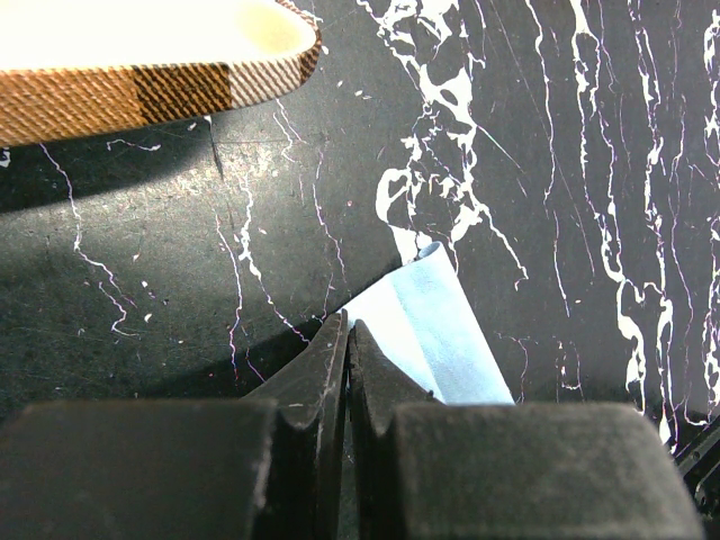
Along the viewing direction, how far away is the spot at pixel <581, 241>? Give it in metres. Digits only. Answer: 0.226
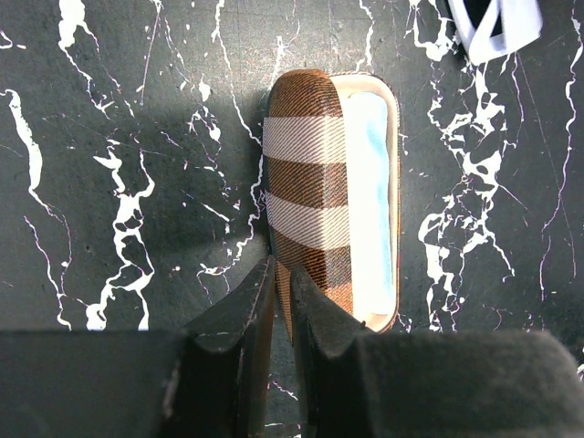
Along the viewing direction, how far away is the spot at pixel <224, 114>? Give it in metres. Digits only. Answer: 0.192
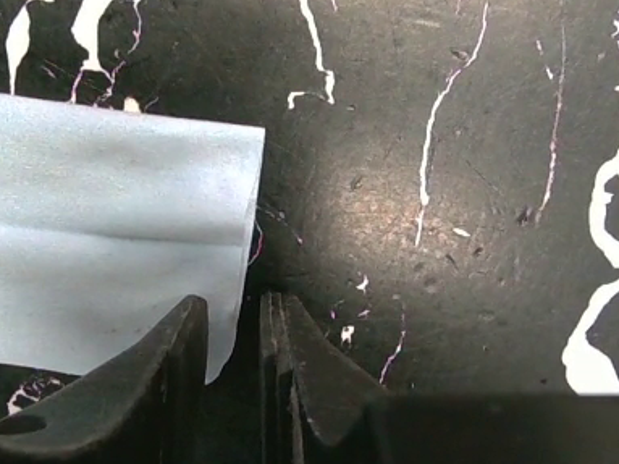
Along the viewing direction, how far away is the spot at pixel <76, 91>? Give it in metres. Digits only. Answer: 0.134
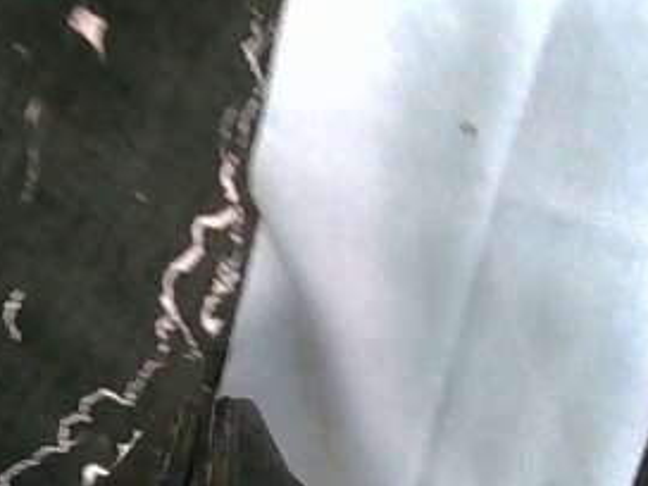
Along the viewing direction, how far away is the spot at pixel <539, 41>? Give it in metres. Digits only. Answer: 0.134
